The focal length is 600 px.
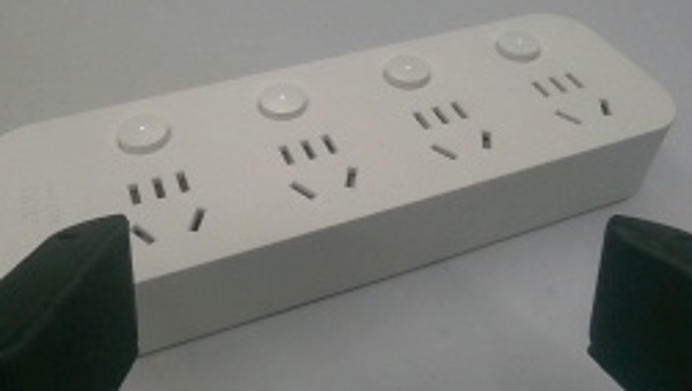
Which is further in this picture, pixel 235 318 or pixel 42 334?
pixel 235 318

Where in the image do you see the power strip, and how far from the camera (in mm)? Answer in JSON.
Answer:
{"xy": [332, 174], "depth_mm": 162}

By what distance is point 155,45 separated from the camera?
253 mm

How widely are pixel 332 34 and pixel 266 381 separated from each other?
0.542 feet

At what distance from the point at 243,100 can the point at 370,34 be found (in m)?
0.105

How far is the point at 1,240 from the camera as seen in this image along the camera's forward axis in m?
0.139

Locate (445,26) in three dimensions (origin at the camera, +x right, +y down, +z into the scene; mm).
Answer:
(44, -76, 276)

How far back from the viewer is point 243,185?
0.156 meters

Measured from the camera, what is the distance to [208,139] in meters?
0.168

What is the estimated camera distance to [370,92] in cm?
18.7

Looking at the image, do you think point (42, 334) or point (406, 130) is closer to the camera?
point (42, 334)

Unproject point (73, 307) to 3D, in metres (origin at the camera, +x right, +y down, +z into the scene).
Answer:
(-0.034, 0.014, 0.071)

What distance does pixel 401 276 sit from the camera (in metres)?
0.179

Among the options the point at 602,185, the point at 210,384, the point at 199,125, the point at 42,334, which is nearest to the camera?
the point at 42,334

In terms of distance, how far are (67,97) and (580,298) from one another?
0.194 m

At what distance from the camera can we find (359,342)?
162 mm

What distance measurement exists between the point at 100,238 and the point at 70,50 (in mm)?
196

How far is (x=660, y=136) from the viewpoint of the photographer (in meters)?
0.188
